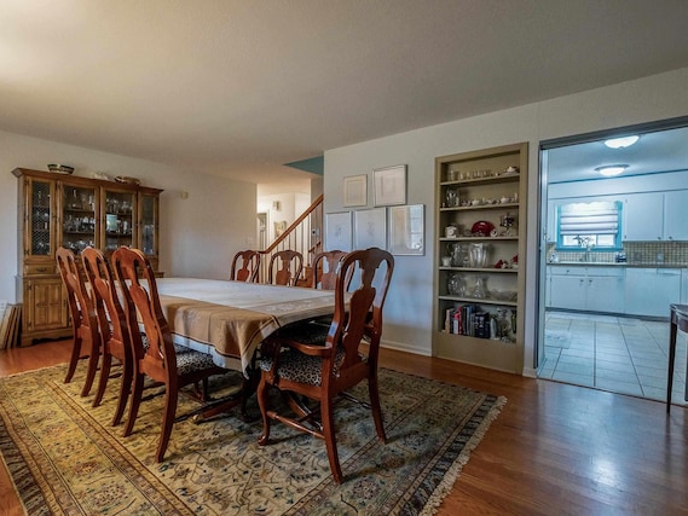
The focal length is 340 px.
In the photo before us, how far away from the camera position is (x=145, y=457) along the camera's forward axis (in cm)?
165

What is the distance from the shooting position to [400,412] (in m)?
2.12

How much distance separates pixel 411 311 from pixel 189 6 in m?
2.99

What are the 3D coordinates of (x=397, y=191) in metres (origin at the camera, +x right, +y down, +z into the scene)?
(0.57, -0.71, 3.59)

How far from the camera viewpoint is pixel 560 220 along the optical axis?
606 cm

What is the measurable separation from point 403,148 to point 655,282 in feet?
15.0

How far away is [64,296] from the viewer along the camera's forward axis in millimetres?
3769

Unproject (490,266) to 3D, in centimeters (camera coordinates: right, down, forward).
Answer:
(142, 8, 323)

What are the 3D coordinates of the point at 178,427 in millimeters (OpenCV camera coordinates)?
(-952, 974, 1938)

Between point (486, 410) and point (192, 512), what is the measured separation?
1.74 meters

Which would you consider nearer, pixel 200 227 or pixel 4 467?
pixel 4 467

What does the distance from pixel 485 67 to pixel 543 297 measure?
197 cm

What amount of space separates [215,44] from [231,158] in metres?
2.70

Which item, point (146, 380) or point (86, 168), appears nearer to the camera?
point (146, 380)

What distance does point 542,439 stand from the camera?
1845 millimetres

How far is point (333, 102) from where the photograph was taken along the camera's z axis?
282 centimetres

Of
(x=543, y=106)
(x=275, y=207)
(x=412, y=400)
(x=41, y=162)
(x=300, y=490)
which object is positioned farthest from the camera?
(x=275, y=207)

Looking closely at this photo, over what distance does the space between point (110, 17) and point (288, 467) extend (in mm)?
2493

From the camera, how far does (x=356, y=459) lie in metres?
1.64

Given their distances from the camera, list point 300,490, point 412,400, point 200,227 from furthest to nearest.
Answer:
point 200,227 > point 412,400 > point 300,490

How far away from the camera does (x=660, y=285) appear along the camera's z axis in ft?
16.3

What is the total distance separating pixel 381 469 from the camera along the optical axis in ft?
5.13

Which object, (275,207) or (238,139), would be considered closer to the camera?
(238,139)
